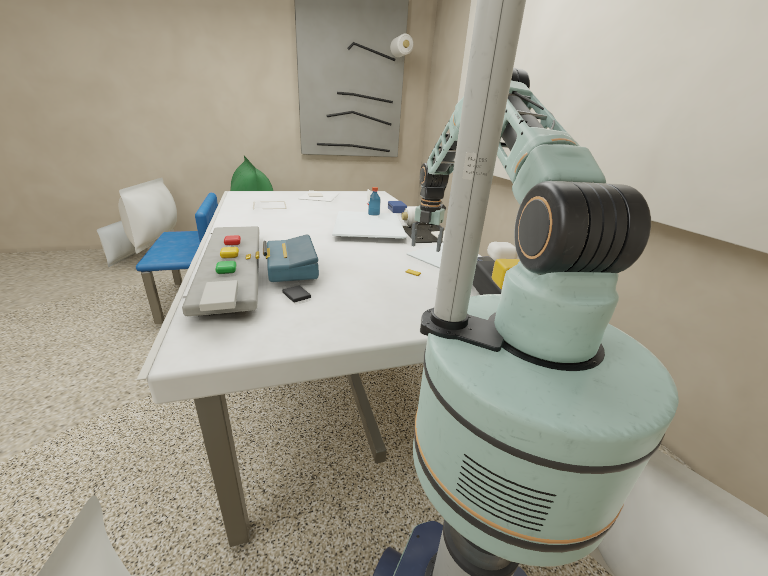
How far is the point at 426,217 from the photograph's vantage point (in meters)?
1.10

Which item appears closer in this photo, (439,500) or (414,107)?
(439,500)

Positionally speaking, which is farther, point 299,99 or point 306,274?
point 299,99

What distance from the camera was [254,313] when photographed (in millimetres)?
962

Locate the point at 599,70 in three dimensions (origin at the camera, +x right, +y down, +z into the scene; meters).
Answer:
(0.993, -1.002, 1.596)

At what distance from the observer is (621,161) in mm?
1532

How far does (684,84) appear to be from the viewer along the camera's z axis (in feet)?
4.20

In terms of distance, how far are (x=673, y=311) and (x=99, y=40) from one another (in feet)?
13.60

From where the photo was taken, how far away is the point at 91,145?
9.585 ft

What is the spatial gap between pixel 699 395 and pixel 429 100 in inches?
128.28

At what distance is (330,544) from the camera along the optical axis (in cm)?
113.9

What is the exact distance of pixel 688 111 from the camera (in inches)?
50.21

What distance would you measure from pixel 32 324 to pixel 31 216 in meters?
1.51

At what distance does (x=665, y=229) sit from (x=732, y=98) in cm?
51.8

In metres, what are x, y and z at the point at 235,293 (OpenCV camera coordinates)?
(-0.389, 0.014, 0.907)

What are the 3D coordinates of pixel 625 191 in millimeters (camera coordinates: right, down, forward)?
(301, -120, 432)

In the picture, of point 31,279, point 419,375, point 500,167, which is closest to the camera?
point 419,375

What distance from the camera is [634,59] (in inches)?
56.84

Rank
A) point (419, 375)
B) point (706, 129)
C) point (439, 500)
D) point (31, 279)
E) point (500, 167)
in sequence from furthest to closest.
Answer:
point (31, 279) → point (500, 167) → point (419, 375) → point (706, 129) → point (439, 500)

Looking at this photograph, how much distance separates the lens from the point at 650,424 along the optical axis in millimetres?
394

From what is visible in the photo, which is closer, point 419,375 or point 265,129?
point 419,375

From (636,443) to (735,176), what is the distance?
1.31 metres

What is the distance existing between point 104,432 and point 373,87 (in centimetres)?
331.1
